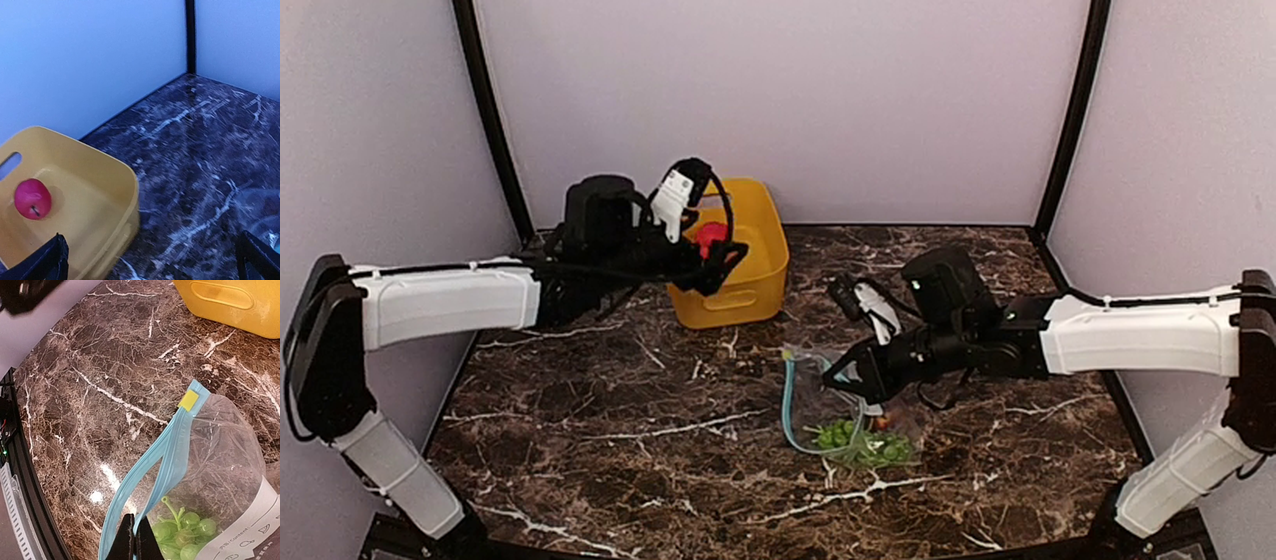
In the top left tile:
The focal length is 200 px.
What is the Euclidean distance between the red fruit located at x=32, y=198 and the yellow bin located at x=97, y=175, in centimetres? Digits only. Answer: 13.0
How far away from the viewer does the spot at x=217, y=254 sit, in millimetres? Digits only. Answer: 259
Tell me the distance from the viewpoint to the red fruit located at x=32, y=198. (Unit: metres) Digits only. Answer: 0.314
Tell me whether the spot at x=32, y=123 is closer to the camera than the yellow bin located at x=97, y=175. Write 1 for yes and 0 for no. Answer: 0
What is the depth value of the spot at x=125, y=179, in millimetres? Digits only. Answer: 283
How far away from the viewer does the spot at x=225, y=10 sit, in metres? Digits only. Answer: 0.553
